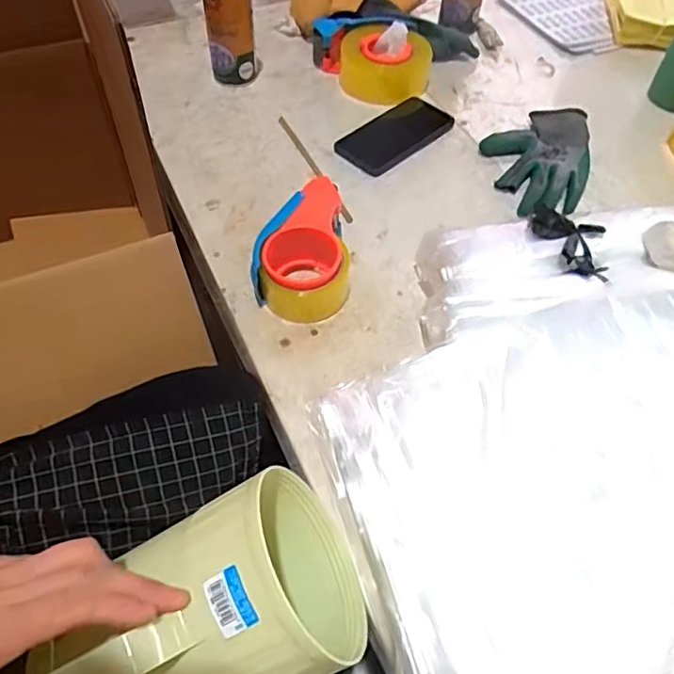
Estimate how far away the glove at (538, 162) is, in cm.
75.6
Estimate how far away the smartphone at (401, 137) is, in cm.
77.8
